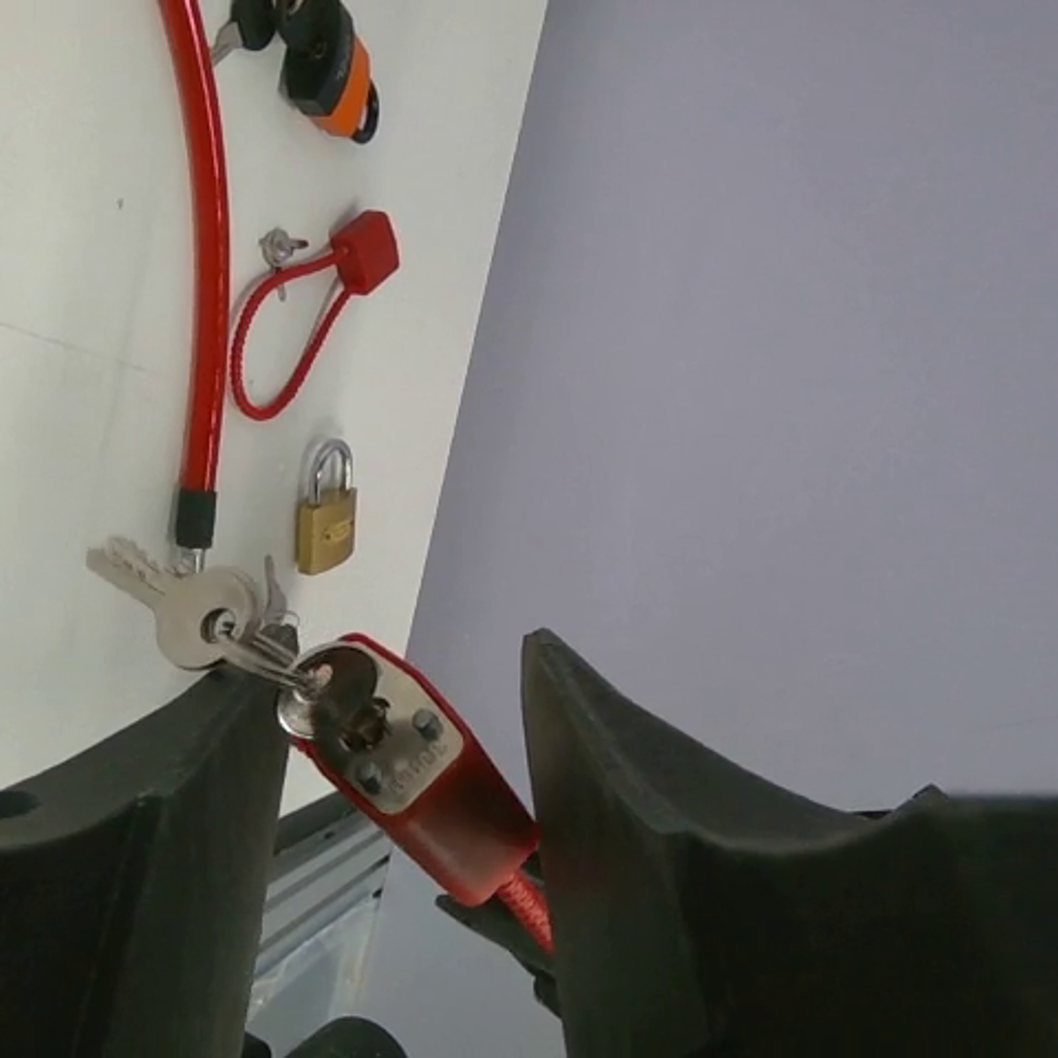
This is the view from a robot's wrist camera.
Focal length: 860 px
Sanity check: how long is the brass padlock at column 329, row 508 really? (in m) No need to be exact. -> About 0.07 metres.
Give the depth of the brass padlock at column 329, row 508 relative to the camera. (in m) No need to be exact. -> About 0.47 metres.
